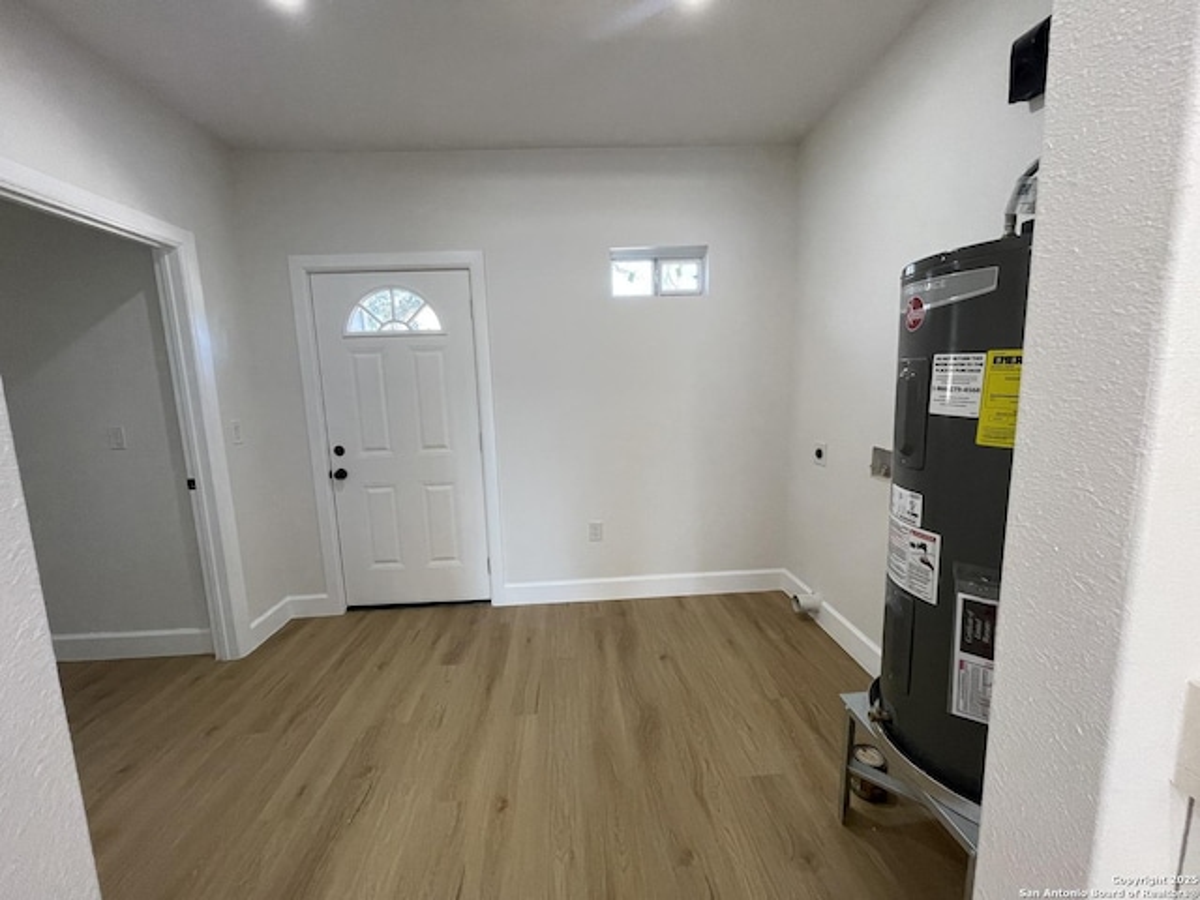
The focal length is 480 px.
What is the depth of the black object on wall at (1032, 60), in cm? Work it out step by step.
Opposite edges: (1035, 24), (1028, 102)
Real size ≈ 20.8 cm
Apparent size = √((1035 - 1028)² + (102 - 24)²) = 78 px
Distance = focal length · real size / apparent size = 480 · 20.8 / 78 = 128.0 cm
